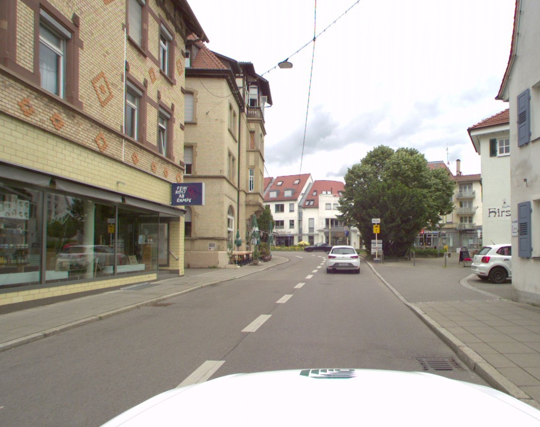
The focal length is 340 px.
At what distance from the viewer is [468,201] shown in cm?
5123

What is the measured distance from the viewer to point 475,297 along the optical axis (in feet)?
26.8

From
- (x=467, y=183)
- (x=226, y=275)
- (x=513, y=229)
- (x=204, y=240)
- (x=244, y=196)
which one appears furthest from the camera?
(x=467, y=183)

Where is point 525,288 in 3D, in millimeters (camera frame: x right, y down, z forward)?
(6195, 1778, 7154)

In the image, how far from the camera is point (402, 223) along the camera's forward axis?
2417 cm

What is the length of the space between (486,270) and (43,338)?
42.1ft

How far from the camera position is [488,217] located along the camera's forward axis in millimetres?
17765

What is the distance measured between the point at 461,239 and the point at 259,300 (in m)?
51.9

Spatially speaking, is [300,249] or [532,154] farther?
[300,249]

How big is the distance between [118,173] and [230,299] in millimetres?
5334

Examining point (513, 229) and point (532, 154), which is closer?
point (532, 154)

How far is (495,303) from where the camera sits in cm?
721

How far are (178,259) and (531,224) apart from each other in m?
13.0

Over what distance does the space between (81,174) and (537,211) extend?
11.5 meters

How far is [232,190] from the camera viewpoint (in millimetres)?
24058

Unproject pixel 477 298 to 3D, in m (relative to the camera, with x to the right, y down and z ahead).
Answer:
(5.50, 2.21, 7.99)

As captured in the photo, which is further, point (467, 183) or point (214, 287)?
point (467, 183)

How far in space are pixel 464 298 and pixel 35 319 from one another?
31.7ft

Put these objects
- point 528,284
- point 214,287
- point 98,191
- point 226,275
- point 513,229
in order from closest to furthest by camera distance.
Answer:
point 528,284, point 513,229, point 98,191, point 214,287, point 226,275

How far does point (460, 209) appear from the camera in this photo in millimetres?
50113

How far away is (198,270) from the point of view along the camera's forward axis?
19469mm

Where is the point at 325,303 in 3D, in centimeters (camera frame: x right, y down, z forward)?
(148, 230, 845)

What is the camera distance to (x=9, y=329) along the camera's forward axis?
20.8ft
